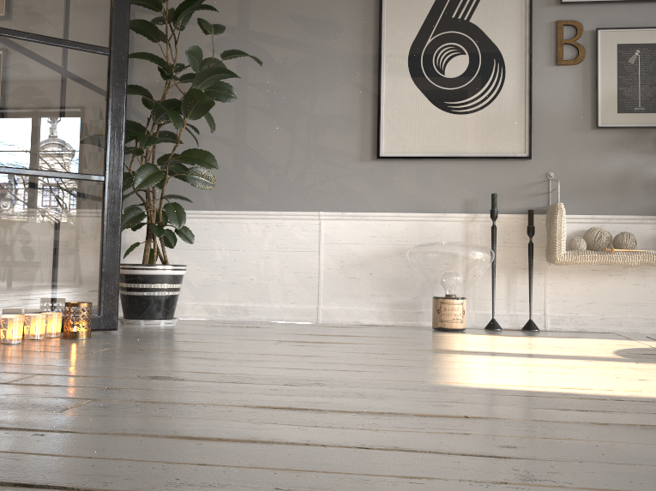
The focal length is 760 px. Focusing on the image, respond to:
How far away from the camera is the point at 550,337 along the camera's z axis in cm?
355

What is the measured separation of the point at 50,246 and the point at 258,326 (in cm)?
113

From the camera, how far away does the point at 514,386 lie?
2028 millimetres

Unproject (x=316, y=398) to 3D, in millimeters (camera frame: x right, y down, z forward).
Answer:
(-26, 351, 1765)

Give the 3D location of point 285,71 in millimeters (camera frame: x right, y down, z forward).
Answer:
(-238, -967, 4176)

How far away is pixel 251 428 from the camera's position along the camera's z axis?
143 centimetres

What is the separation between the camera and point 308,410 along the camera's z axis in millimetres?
1630

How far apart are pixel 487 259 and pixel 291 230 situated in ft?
3.61

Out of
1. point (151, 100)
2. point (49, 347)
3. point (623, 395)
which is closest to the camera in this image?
point (623, 395)

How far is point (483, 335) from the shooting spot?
11.7 feet

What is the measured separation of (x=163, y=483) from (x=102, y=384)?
0.90m

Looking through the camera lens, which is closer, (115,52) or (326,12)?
(115,52)

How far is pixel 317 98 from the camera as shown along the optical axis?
13.6 feet

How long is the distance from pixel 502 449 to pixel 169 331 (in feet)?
7.56

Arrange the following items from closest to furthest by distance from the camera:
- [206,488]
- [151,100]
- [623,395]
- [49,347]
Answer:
[206,488] → [623,395] → [49,347] → [151,100]

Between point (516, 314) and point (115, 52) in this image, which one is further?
point (516, 314)

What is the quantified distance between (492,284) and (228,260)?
1.43 m

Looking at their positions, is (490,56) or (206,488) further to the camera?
(490,56)

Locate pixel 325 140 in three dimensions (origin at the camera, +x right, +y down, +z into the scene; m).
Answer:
(-0.01, -0.57, 4.13)

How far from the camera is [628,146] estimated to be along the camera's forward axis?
3915mm

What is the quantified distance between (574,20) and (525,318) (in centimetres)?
159

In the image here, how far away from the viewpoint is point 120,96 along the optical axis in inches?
129

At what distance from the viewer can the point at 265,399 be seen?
5.68 feet
